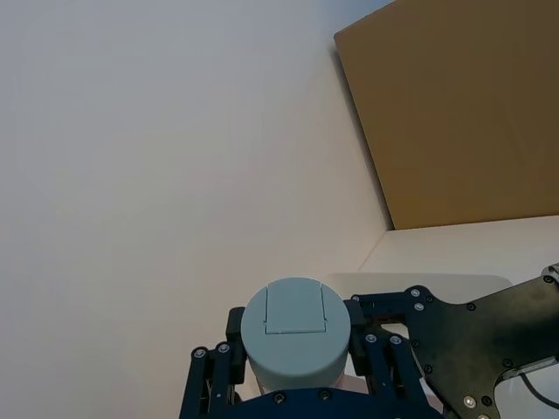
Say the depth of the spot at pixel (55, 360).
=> The depth is 34.3 centimetres.
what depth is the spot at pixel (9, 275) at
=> About 32.6 centimetres.
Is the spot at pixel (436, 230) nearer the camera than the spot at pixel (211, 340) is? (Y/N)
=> N
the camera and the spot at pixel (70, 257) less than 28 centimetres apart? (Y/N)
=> N
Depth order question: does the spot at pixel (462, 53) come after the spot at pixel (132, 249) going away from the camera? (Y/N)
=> Y
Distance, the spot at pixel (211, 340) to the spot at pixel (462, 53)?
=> ~71.8 centimetres
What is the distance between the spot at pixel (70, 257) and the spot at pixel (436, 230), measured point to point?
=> It comes to 77.0 centimetres.
